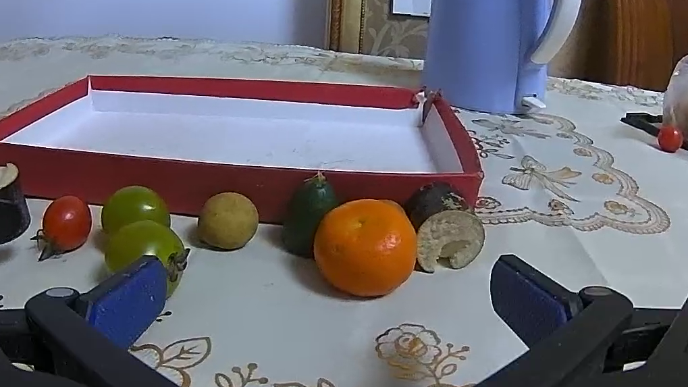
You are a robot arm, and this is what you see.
Q: From the camera's view, a person staring at the blue kettle near [497, 23] hears 'look at the orange near [366, 242]'. Which way do they turn, right or left?
A: left
Q: Does the small red tomato near [66, 221] fail to be nearer the camera than the blue kettle near [497, 23]?
A: no
Q: Reading the scene right to left like a line of text, which comes first, the orange near [366, 242] or the blue kettle near [497, 23]?
A: the blue kettle
Q: Suppose a depth sensor's output is colored so far things are bright and near things are dark. Which of the blue kettle near [497, 23] or the green tomato near [134, 202] shows up darker?
A: the green tomato
